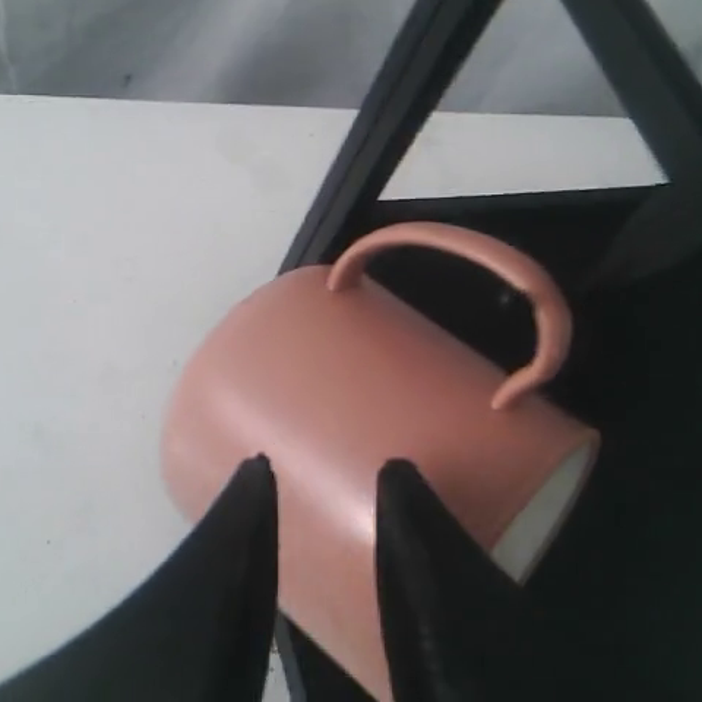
What distance along the pointing axis separates the jaws from the mug near (366, 424)? Give it in cm. Number only.
=> 3.9
How far left/right must the TCP travel to sit in line with the mug near (366, 424)? Give it in cm.
=> 0.9 right
